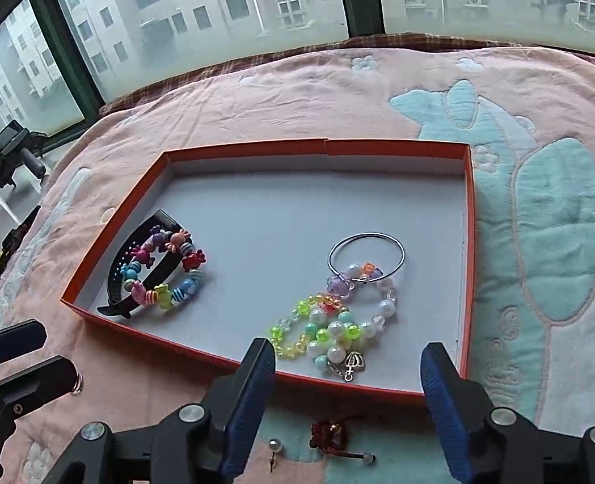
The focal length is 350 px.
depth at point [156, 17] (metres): 0.521
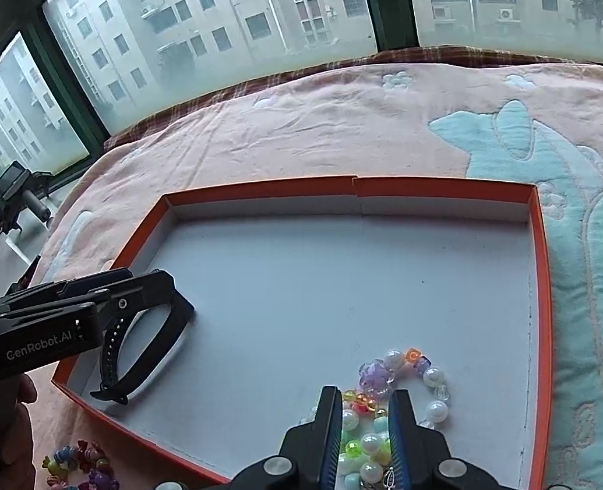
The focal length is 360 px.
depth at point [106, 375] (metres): 0.209
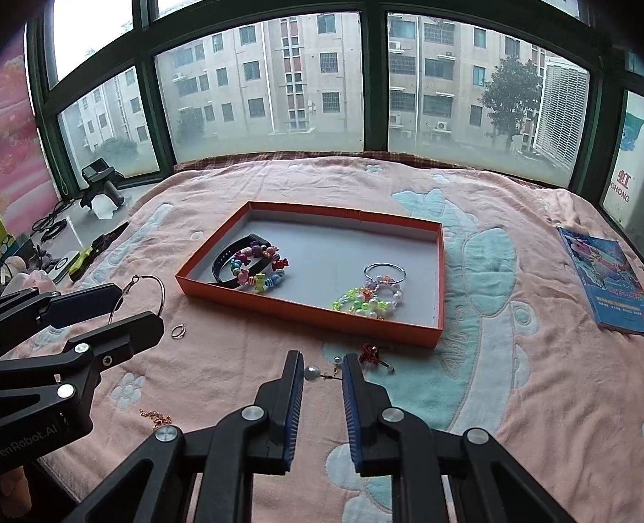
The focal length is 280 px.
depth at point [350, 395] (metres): 0.091
